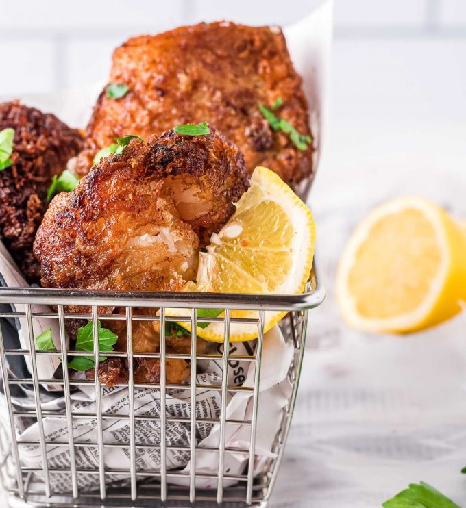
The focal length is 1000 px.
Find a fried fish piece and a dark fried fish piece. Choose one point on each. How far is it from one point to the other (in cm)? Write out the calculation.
Fried fish piece: pixel (141, 232), depth: about 32.8 cm
Dark fried fish piece: pixel (207, 92), depth: about 40.4 cm
Offset in the image plane: about 6.2 cm
Depth offset = 40.4 - 32.8 = 7.6 cm
Total distance = sqrt(offset in the image plane^2 + depth offset^2) = sqrt(6.2^2 + 7.6^2) = 9.8 cm
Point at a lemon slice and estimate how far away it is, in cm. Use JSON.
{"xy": [256, 253], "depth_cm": 33.9}
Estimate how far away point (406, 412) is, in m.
0.442
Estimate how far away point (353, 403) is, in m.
0.448
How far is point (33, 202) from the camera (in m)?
0.369
